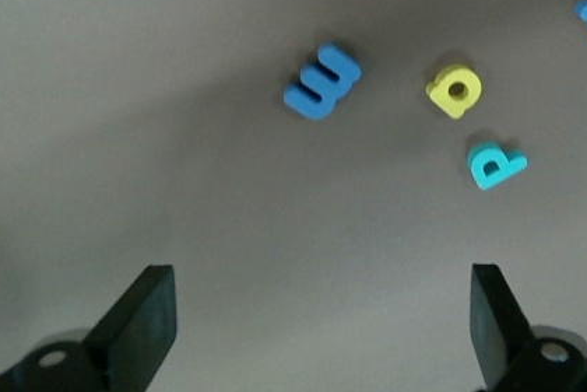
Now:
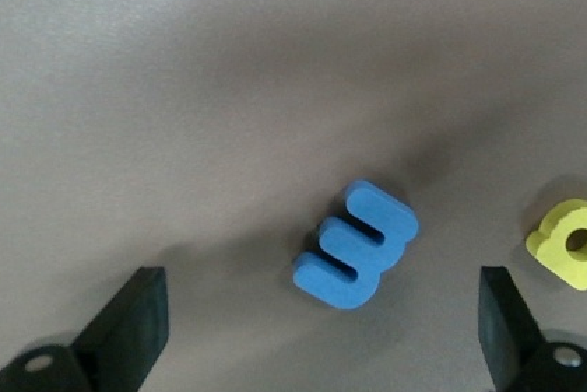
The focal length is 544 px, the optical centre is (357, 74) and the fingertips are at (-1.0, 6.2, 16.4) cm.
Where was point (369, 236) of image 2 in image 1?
[331, 77]
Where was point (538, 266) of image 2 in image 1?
[432, 103]
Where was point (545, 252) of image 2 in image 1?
[436, 94]
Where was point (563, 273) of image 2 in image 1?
[446, 108]
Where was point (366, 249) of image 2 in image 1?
[328, 85]
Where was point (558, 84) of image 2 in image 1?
out of view
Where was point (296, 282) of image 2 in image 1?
[285, 101]
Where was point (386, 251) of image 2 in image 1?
[340, 86]
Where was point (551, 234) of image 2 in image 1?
[440, 83]
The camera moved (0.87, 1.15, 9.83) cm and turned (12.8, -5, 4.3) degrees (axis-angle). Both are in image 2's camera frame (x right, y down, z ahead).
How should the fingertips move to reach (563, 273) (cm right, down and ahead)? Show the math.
Same point in image 1: (446, 108)
Lens distortion: small
Corrected for the turn = (446, 108) rotated by (-12.8, 5, -4.3) degrees = (507, 227)
Shift in x = 507 - 563 = -56 px
Pixels from centre = 507 - 357 = 150 px
Depth = (focal length * move right - pixels from centre * move ahead) / shift = (544 * 0.87 - 150 * 9.83) / (-56) = (473.28 - 1474.5) / (-56) = -1001.22 / (-56) = 17.9 cm
Right of the camera = (x - centre x) * depth / focal length = (563 - 357) * 17.9 / 544 = 6.8 cm
Down from the camera = (y - centre y) * depth / focal length = (273 - 74) * 17.9 / 544 = 6.5 cm
From the fingertips = (right, down, depth) - fingertips = (6.8, 6.5, 17.9) - (-1.0, 6.2, 16.4) = (7.8, 0.3, 1.5) cm
Would closing now pinch that exact spot? no
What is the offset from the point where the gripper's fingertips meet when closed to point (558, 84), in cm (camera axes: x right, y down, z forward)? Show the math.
Same point in image 1: out of view, so can't triangulate
Estimated depth ≈ 16.6 cm
Right of the camera = (x - centre x) * depth / focal length = (558 - 357) * 16.6 / 544 = 6.1 cm
Down from the camera = (y - centre y) * depth / focal length = (84 - 74) * 16.6 / 544 = 0.3 cm
From the fingertips = (right, down, depth) - fingertips = (6.1, 0.3, 16.6) - (-1.0, 6.2, 16.4) = (7.1, -5.9, 0.2) cm
Would closing now pinch that exact spot? no
